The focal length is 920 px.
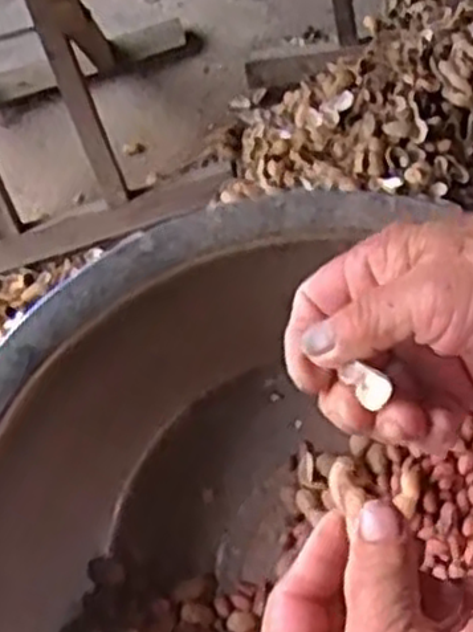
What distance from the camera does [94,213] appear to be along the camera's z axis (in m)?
0.868

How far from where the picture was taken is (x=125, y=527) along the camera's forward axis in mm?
650

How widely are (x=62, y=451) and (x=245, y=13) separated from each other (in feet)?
1.748

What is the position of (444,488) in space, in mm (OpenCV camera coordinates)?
(139, 115, 611)

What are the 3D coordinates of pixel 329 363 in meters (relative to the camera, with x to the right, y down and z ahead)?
(0.034, 0.017, 0.335)

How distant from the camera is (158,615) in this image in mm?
622

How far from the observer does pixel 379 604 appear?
0.973ft

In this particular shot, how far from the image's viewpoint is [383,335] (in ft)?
1.062

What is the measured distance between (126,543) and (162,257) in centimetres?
21.9

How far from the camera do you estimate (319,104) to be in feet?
2.648

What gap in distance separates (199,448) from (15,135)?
1.460ft

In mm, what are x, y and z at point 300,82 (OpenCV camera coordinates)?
(63, -229, 895)

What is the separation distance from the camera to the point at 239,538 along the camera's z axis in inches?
25.08

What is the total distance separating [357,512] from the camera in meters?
0.325

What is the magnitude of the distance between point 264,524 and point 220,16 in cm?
56.9

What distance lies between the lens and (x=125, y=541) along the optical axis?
64.6cm

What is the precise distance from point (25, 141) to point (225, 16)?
0.797 feet
